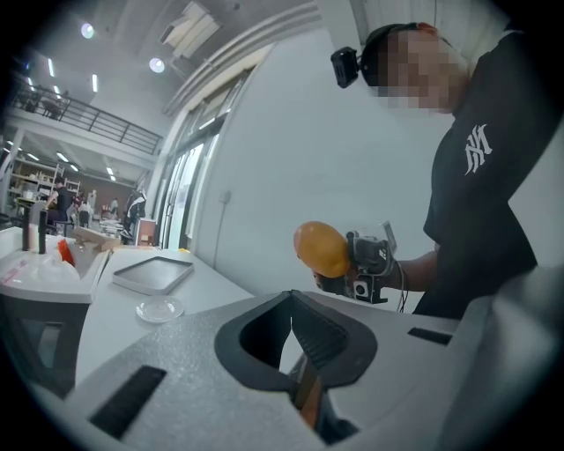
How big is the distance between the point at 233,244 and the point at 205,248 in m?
0.34

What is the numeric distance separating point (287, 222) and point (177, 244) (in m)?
2.13

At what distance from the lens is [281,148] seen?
0.79 metres

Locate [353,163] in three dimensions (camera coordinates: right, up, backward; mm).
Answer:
(347, 313, -588)

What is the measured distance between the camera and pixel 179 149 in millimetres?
2440

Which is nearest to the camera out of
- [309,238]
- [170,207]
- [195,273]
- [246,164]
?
[309,238]

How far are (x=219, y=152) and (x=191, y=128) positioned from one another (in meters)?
3.10

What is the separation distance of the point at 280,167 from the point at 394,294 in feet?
2.88

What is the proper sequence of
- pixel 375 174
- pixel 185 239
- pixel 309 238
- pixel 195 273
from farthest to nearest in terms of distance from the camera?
1. pixel 185 239
2. pixel 195 273
3. pixel 375 174
4. pixel 309 238

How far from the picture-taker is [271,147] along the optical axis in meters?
0.83

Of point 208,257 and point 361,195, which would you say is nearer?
point 361,195

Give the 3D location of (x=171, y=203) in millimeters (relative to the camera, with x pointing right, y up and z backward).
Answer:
(-2260, 434, -2169)

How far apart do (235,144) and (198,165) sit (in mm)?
1292

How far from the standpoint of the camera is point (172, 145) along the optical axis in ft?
9.84

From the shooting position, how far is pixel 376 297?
0.20m

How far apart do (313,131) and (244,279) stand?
1019 mm

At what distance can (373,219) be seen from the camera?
0.53 meters

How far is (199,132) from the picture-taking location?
1.98 meters

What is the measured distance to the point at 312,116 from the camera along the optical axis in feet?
2.36

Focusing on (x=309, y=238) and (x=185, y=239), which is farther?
(x=185, y=239)

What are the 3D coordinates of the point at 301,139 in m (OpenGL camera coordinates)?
(0.106, 0.532, -0.734)

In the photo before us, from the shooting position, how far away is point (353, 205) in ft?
1.88

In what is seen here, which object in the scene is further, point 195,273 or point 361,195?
point 195,273
